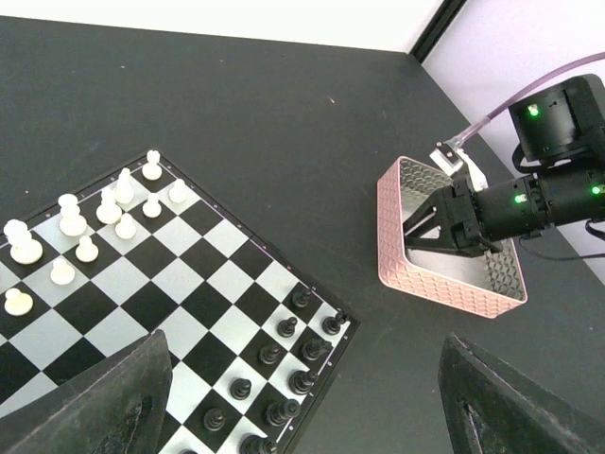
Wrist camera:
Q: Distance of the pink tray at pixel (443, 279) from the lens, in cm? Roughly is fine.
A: roughly 40 cm
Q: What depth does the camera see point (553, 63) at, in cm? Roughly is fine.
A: roughly 63 cm
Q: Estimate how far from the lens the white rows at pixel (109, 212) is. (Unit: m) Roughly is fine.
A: roughly 0.32 m
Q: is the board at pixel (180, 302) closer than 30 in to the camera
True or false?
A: true
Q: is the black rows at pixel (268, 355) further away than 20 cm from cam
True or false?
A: true
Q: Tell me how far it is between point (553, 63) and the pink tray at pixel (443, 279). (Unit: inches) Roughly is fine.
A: roughly 20 in
